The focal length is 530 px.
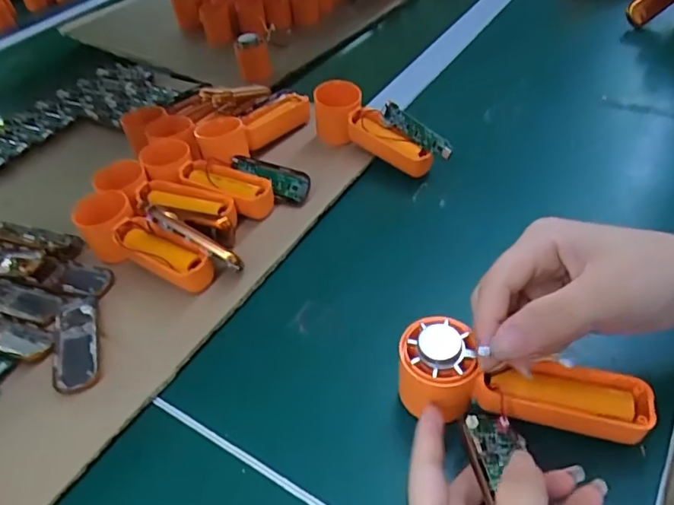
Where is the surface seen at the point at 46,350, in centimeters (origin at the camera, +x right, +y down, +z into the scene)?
(-20.0, 6.8, 36.4)

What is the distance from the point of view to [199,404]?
33.0 cm

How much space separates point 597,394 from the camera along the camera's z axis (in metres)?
0.28

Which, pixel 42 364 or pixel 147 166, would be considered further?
pixel 147 166

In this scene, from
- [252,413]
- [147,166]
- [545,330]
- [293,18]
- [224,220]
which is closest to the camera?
[545,330]

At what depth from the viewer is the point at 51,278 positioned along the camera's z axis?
42.5 centimetres

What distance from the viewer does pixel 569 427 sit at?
0.902 ft

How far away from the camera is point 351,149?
500 millimetres

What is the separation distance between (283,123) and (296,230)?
0.14m

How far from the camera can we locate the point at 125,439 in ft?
1.04

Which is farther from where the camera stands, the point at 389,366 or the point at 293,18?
the point at 293,18

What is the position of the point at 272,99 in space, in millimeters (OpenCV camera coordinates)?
(-69, -164, 565)

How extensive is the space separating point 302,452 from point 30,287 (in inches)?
10.18

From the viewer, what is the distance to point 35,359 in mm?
360

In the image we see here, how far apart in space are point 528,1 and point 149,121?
1.798 feet

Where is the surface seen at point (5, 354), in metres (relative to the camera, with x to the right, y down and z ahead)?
(-0.226, 0.070, 0.361)

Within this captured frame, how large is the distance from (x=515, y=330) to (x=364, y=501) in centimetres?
12.6

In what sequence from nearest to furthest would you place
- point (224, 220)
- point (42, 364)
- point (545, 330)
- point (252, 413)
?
point (545, 330) → point (252, 413) → point (42, 364) → point (224, 220)

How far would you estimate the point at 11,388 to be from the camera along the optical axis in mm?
348

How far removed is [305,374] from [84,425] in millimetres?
138

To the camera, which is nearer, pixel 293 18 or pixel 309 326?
pixel 309 326

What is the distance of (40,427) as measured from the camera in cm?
32.5

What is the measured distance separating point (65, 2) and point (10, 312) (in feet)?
2.78
